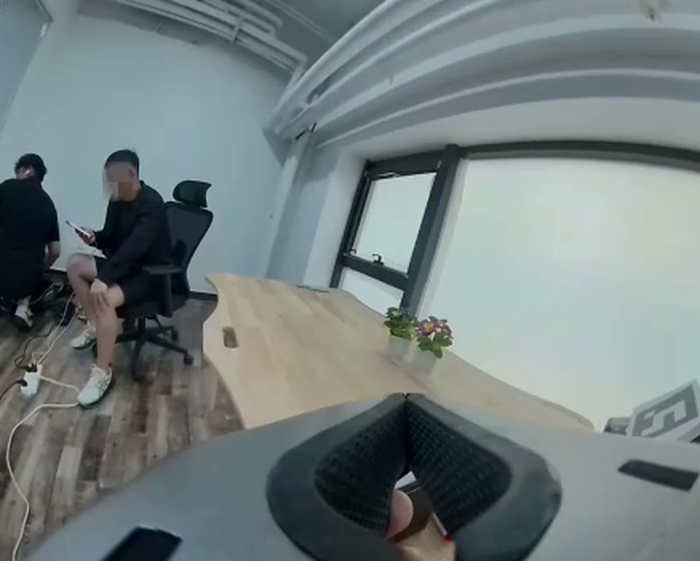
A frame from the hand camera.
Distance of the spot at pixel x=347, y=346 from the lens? Estimated at 690mm.
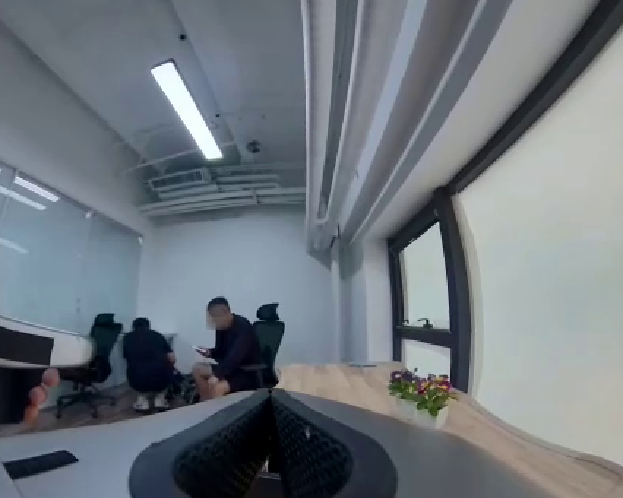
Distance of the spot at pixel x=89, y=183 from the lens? Estimated at 1960mm.
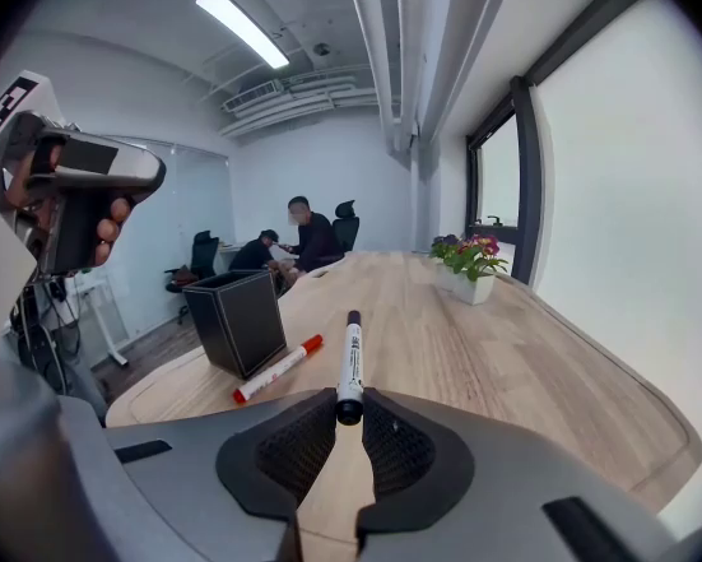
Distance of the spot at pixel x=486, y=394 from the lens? Estimated at 161mm.
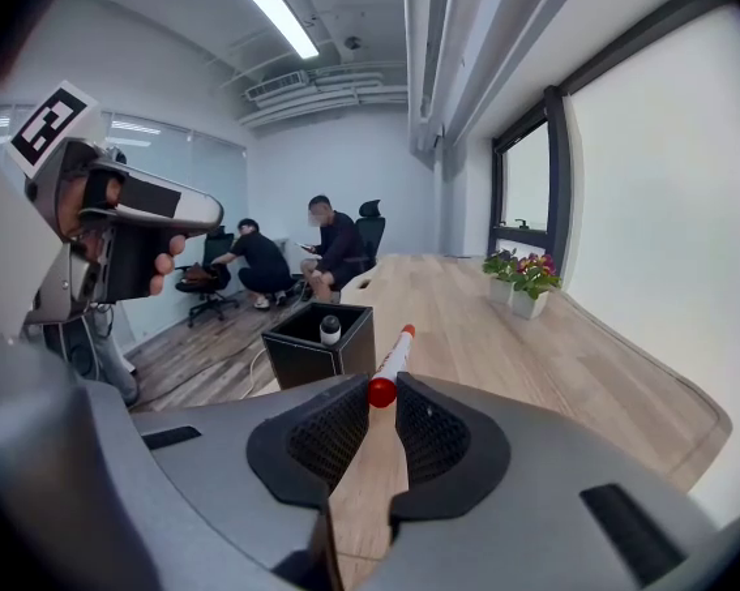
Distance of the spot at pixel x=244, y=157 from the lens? Estimated at 2550mm.
